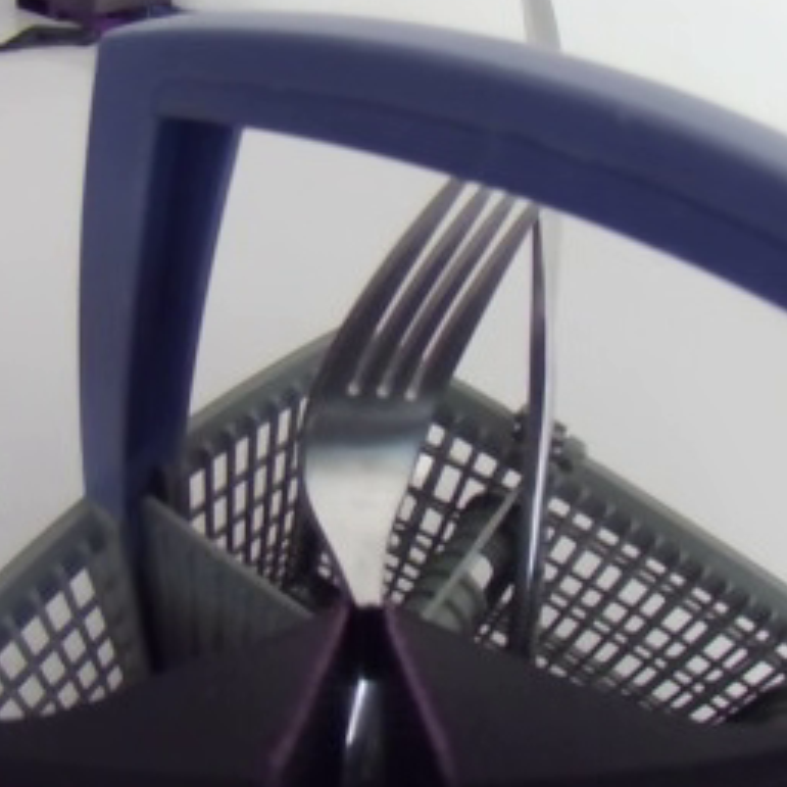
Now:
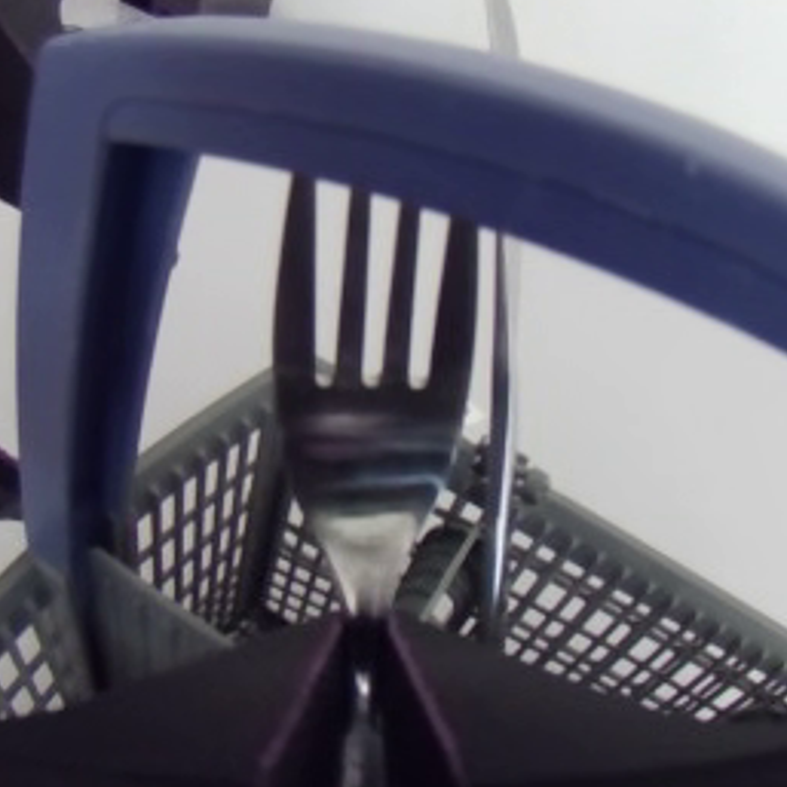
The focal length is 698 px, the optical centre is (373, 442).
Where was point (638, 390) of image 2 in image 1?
[614, 388]
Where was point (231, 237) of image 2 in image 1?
hidden
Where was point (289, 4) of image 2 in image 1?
out of view
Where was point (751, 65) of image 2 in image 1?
out of view
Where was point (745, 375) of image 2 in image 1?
[728, 346]
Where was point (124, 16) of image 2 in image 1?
[20, 23]
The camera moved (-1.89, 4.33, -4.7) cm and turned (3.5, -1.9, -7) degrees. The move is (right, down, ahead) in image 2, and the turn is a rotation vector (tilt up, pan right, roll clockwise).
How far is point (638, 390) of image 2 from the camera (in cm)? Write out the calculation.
In image 1: (614, 388)
Lens distortion: too large to triangulate
Depth by eye ~ 41.8 cm
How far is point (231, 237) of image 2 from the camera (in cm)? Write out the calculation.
In image 1: hidden, so can't triangulate
Depth by eye ~ 42.2 cm
